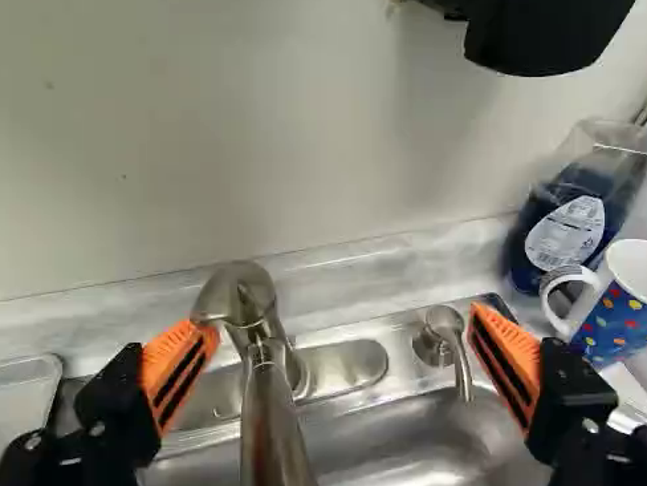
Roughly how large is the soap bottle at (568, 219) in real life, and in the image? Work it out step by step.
True size ≈ 21.3 cm
Opposite edges: (525, 292), (626, 124)
Apparent size = √((626 - 525)² + (292 - 124)²) = 196 px
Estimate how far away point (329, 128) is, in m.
0.281
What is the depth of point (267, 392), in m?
0.183
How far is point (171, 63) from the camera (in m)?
0.220
